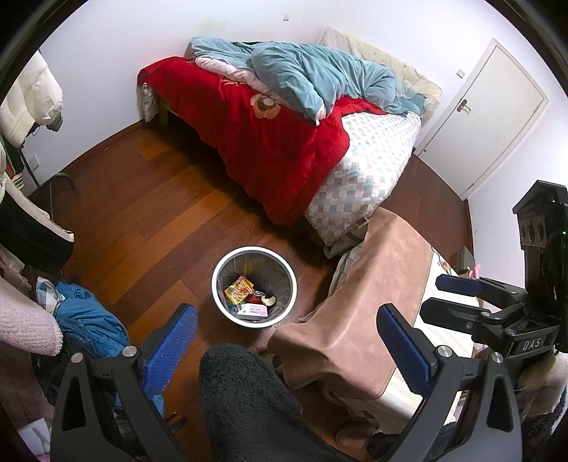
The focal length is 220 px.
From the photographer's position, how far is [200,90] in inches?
31.54

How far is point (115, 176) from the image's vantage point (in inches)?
36.30

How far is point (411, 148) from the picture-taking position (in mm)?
1141

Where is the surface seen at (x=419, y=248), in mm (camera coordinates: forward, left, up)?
(646, -456, -26)

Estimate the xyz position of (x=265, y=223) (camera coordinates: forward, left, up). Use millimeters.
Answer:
(1048, 100, 82)

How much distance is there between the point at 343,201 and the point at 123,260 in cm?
93.5

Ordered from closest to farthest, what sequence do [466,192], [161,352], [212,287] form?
1. [161,352]
2. [212,287]
3. [466,192]

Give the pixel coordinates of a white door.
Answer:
[490,114]

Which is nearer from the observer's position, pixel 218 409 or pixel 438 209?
pixel 218 409

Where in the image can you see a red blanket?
[270, 142]

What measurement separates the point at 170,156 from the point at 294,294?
3.544 feet

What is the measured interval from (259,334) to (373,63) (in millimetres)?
1767

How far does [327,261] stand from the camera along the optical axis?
1.041 m

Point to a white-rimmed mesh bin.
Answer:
(217, 275)

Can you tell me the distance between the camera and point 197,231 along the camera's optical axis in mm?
925

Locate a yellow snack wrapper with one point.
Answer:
[240,289]

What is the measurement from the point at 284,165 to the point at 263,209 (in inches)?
13.60

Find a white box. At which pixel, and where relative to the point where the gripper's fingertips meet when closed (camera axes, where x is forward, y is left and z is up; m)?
(253, 312), offset (0.566, 0.110, -0.204)

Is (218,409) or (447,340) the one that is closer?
(218,409)

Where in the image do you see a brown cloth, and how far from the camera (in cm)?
[362, 302], 48.3 cm

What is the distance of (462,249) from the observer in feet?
4.625

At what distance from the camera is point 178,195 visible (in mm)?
989

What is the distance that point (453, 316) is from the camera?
3.98 inches
